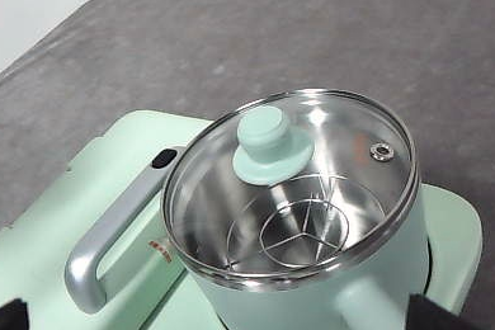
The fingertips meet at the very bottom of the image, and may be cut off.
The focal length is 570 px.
- The lid at (290, 182) - right of the hand or not?
= yep
- How much more must the gripper move forward for its fingers to be level with the lid at (290, 182), in inches? Number only.
= 9
